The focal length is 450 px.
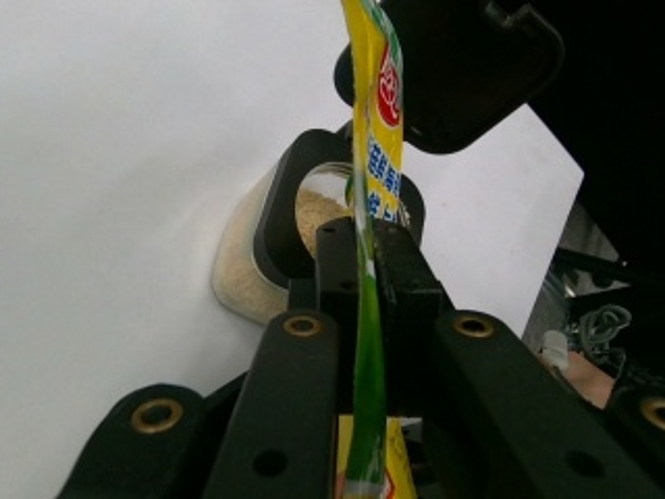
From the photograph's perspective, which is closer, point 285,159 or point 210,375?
point 285,159

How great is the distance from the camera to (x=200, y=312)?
0.23 meters

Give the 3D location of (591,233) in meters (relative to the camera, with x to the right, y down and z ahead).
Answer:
(0.901, -0.054, 1.604)

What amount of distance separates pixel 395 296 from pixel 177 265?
180mm

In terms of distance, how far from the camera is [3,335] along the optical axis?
0.617 feet

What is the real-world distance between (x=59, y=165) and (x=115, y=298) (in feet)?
0.24

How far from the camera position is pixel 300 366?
66 millimetres

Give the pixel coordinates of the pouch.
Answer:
(377, 94)

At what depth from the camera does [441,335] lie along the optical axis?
2.92 inches

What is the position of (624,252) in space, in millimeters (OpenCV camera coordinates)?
(907, 10, 1433)

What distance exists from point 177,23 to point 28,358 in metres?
0.21

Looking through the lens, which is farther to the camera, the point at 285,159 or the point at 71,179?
the point at 71,179

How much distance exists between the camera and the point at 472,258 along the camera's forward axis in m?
0.35

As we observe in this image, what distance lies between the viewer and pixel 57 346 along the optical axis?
0.20 m

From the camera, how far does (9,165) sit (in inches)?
8.12

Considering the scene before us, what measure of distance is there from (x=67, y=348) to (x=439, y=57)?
204 millimetres

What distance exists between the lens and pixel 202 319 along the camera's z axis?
0.768 ft

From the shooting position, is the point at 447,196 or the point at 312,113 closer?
the point at 312,113
